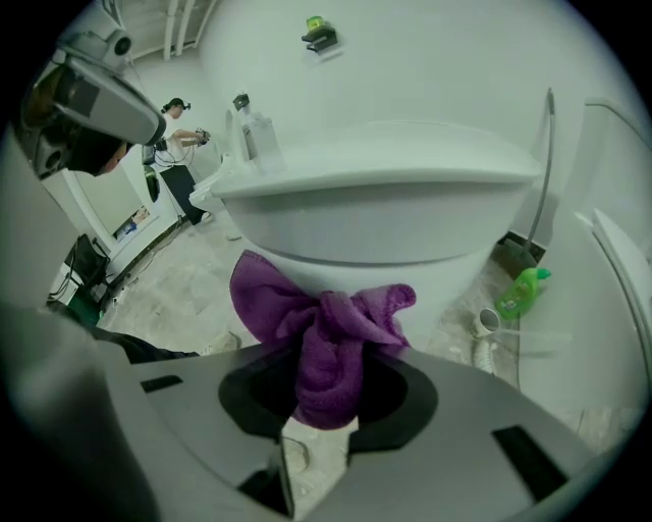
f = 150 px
[request] What is the depth value of the surface at (236, 132)?
[reply] About 26.7 inches
